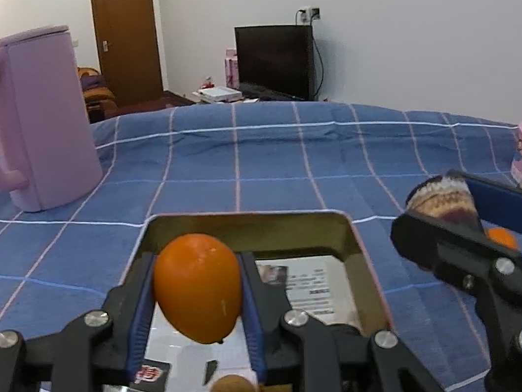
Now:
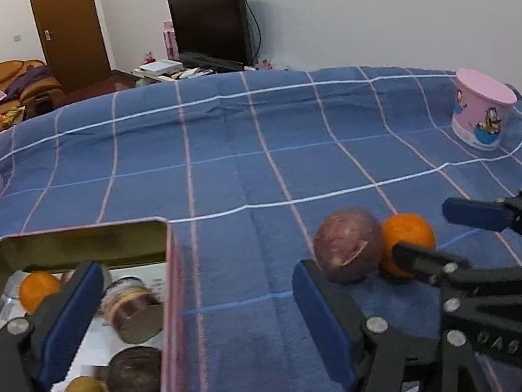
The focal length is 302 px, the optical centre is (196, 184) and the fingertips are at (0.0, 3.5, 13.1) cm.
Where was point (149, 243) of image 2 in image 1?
[305, 237]
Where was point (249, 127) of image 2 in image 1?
[357, 153]
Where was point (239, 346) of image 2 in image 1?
[402, 322]
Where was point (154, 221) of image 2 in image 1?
[330, 213]
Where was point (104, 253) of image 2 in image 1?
[254, 243]
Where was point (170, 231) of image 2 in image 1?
[349, 222]
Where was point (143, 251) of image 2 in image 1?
[294, 245]
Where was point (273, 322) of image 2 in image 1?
[420, 305]
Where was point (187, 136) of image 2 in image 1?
[306, 153]
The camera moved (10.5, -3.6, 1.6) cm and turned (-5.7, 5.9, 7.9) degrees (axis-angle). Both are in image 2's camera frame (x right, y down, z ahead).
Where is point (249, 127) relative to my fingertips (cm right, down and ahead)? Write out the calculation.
Same point in image 1: (357, 153)
Lens distortion: too large to triangulate
Depth by eye ≈ 35.8 cm
Right of the camera ≈ 6.4 cm
Down from the camera ≈ -7.0 cm
From the fingertips = (right, down, depth) - fingertips = (6.4, -7.0, 35.8) - (0.0, 3.5, 13.1) = (6.4, -10.5, 22.7) cm
Would closing now pinch that exact spot? no
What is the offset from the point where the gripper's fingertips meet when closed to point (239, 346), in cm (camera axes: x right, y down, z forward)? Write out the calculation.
Same point in image 1: (402, 322)
Lens distortion: too large to triangulate
Depth by eye ≈ 16.0 cm
Right of the camera ≈ 2.6 cm
Down from the camera ≈ 9.6 cm
From the fingertips = (right, down, depth) - fingertips = (2.6, 9.6, 16.0) - (0.0, 3.5, 13.1) = (2.6, 6.1, 2.9) cm
Would closing now pinch that exact spot? no
